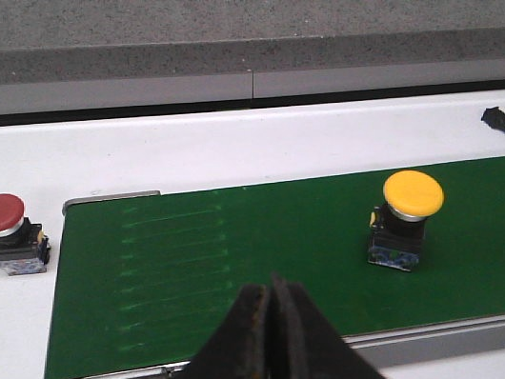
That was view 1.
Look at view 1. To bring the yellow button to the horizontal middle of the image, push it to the left.
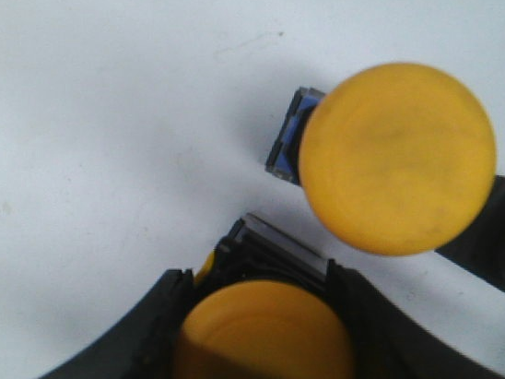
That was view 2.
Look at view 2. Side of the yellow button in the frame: right.
